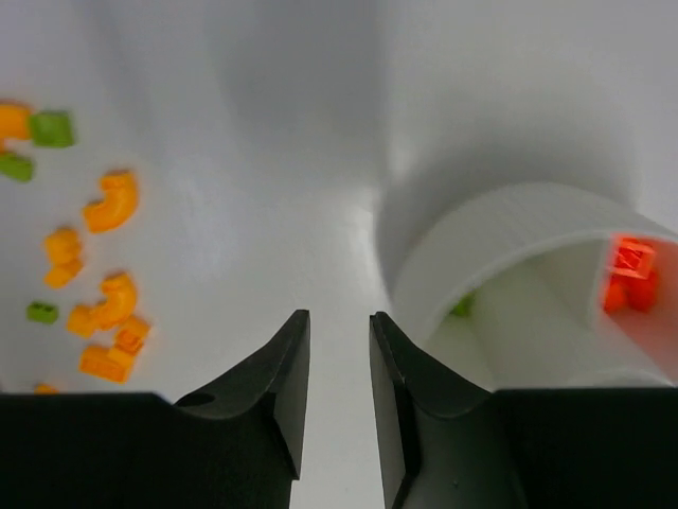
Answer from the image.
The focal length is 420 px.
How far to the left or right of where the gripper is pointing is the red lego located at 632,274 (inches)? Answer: 5.9 inches to the right
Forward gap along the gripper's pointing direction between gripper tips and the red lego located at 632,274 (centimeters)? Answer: 5.0 centimeters
